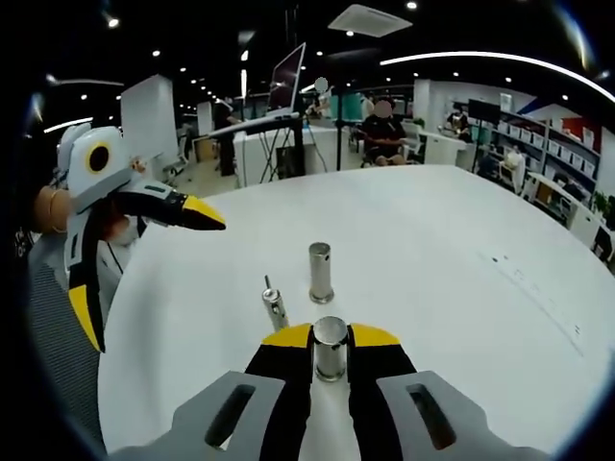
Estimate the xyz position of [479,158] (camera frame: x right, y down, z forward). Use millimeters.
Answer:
(3132, -1474, 2869)

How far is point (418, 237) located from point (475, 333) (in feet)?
0.594

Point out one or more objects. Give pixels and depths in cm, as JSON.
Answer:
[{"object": "short silver cylindrical metal pin", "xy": [331, 349], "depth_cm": 10.4}]

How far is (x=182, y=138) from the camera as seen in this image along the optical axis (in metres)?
3.039

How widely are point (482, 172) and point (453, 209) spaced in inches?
157.88

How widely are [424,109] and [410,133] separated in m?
2.527

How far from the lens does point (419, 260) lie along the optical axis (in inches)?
9.94

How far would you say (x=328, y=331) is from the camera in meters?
0.110

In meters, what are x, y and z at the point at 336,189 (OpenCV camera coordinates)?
(0.038, -0.104, 0.469)

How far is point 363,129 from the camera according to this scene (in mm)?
2080

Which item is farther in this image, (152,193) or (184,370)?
(152,193)

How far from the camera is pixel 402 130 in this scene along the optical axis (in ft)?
7.366

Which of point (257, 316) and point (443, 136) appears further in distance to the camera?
point (443, 136)

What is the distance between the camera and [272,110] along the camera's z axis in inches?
25.93

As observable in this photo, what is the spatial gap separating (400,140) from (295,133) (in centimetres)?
197.0

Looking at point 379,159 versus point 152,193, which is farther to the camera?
point 379,159

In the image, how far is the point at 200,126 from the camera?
3.769 metres

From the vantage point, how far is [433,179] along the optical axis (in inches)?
22.39
